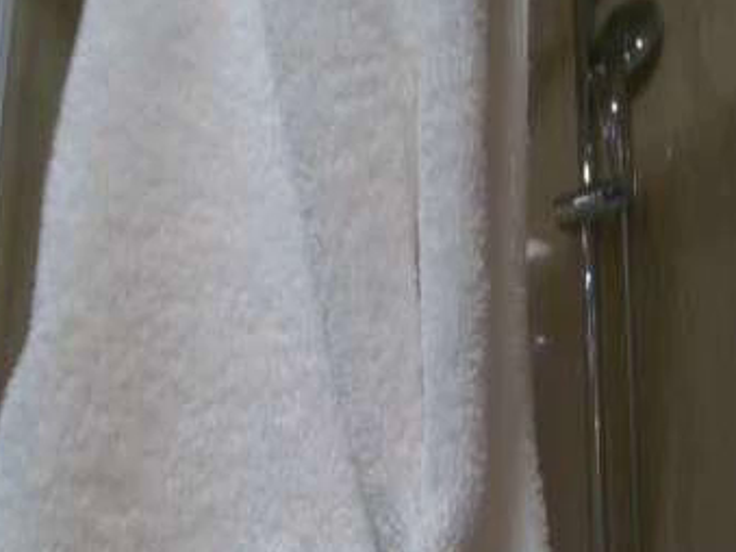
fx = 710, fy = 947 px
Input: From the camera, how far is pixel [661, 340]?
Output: About 94.0 cm.
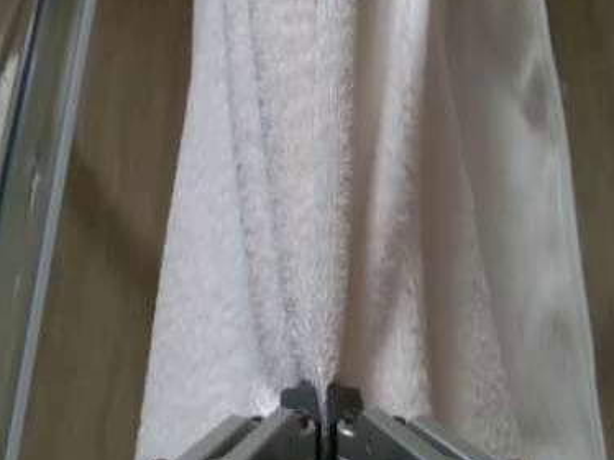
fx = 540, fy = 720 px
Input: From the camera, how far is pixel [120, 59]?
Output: About 110.7 cm.
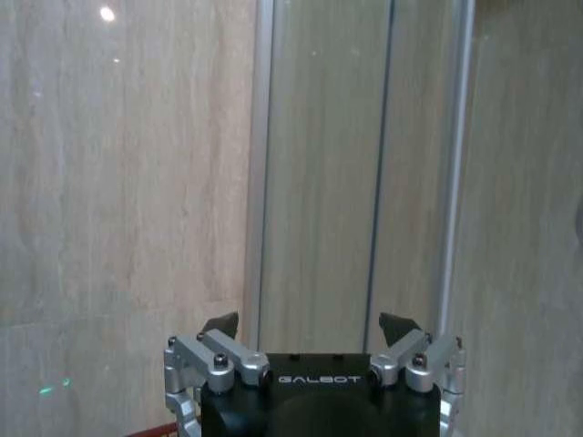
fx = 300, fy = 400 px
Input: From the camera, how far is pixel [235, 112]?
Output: About 68.0 cm.
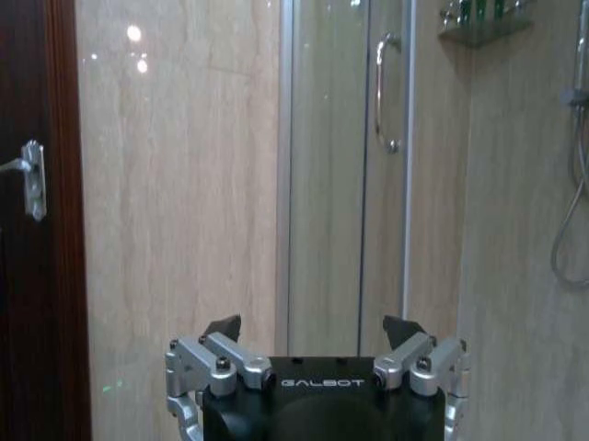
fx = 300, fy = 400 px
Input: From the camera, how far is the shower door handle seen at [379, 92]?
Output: About 54.8 cm.
